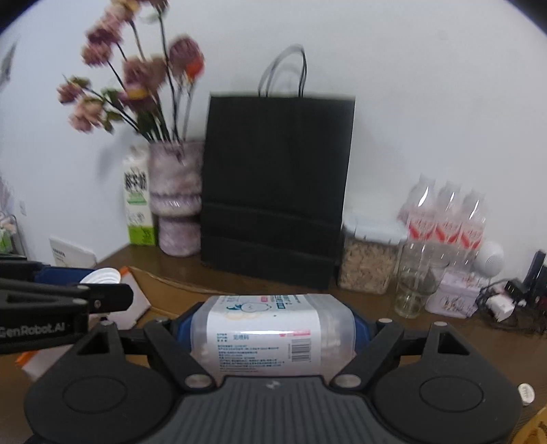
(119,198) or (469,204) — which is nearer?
(469,204)

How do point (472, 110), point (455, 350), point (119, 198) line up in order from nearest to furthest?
point (455, 350) < point (472, 110) < point (119, 198)

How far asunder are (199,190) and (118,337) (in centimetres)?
44.1

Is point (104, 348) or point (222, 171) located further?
point (222, 171)

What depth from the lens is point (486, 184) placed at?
1.279ft

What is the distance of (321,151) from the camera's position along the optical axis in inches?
14.35

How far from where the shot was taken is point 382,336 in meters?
0.079

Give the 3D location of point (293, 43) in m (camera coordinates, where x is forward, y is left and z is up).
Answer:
(0.392, -0.038, 0.411)

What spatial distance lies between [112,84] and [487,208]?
1.021 m

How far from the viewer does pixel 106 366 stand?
5.3 centimetres

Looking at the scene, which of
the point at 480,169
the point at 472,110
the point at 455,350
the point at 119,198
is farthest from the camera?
the point at 119,198

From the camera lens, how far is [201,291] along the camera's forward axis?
315mm

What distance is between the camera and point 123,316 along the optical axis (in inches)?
11.83

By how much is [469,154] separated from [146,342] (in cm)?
58.3

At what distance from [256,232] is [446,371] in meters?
0.411

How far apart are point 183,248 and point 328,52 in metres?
0.509

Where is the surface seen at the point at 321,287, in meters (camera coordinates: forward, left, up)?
(0.451, -0.084, -0.074)

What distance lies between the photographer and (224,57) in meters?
0.433

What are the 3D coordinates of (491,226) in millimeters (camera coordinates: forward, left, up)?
(418, -491, 46)

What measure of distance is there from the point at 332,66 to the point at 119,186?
64.9 cm

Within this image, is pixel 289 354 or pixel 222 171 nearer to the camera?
pixel 289 354

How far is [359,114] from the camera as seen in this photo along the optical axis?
16.68 inches

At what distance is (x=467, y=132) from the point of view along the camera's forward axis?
1.200ft
